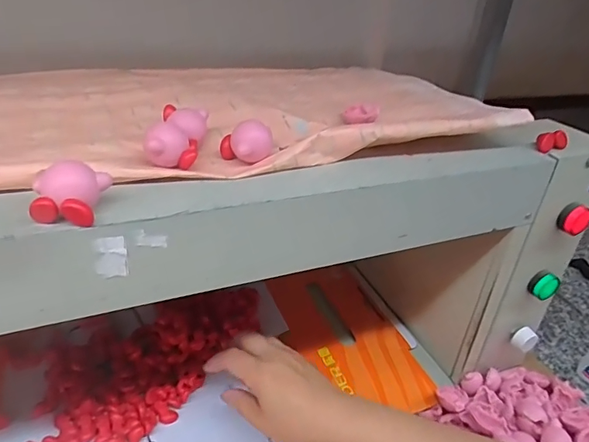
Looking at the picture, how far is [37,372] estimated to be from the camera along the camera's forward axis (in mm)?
465

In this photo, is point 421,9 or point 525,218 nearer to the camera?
point 525,218

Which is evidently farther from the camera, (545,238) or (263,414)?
(545,238)

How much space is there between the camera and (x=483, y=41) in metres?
0.72

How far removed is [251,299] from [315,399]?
0.756ft

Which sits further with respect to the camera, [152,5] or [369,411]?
[152,5]

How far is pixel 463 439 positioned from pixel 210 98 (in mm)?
328

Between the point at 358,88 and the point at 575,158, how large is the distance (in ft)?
0.67

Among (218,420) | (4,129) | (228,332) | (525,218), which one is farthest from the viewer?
(228,332)

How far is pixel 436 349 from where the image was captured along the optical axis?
0.52 meters

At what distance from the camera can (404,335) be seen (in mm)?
549

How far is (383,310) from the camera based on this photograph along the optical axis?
1.928 feet

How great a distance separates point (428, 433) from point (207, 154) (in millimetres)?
257

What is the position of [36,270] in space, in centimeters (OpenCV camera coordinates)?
(-13.6, 2.6, 24.2)

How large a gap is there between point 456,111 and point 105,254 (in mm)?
300

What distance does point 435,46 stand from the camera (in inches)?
59.56

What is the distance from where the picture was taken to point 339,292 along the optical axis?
612mm

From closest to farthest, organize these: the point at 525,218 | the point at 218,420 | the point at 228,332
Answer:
the point at 525,218 < the point at 218,420 < the point at 228,332

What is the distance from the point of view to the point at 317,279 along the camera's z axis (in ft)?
2.06

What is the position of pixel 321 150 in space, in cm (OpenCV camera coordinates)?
(1.9, -5.0, 32.3)

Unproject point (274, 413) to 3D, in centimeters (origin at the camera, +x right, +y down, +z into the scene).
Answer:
(-1.6, 15.2, 36.2)

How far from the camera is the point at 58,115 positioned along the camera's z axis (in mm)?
363

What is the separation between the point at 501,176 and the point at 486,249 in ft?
0.26
